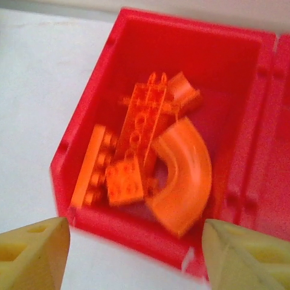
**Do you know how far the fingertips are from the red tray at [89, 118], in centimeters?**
Approximately 10.3 cm.

